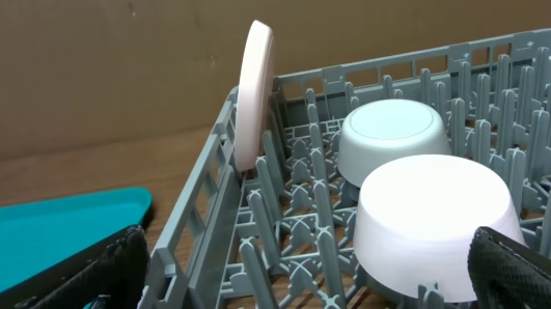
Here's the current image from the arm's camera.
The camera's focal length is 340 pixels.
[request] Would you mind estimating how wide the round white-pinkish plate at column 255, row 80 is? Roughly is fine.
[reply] 3 centimeters.
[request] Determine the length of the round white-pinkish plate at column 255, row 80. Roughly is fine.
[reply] 16 centimeters.
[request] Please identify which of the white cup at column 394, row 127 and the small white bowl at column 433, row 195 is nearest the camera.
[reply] The small white bowl.
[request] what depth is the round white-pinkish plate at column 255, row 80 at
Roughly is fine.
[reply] 33 centimeters.
